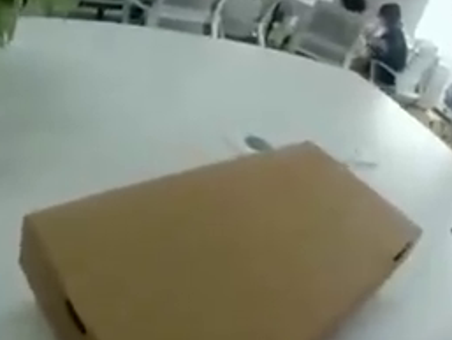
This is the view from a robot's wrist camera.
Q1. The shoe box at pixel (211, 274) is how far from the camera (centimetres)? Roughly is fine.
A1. About 20 cm from the camera.

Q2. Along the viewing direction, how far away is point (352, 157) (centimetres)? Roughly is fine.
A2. It's 62 cm away.

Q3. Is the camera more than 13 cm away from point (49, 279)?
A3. yes

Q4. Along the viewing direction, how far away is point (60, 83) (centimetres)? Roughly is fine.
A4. Roughly 54 cm from the viewpoint.

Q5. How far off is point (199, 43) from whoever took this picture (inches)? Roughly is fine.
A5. 37 in or so.

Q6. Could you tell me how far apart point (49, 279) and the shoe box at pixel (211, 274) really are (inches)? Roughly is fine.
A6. ~4 in

